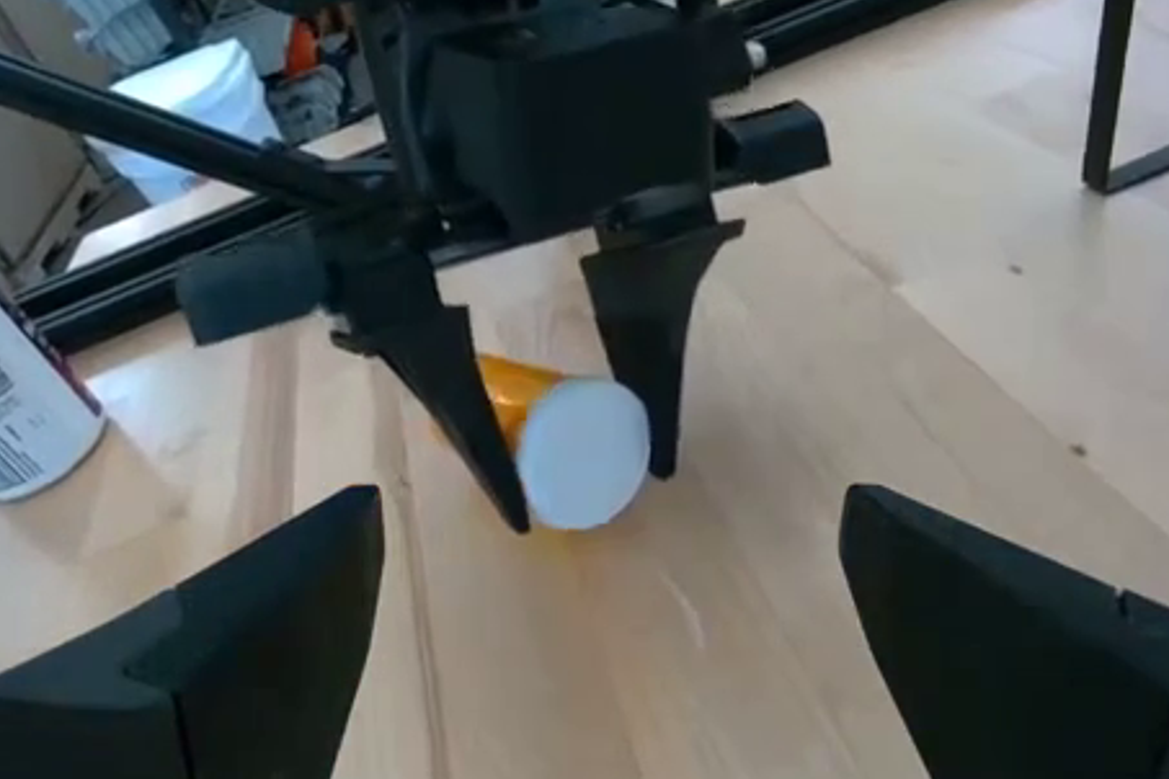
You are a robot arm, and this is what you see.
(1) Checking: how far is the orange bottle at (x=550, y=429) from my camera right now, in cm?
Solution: 23.5 cm
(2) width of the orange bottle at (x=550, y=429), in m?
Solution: 0.040 m
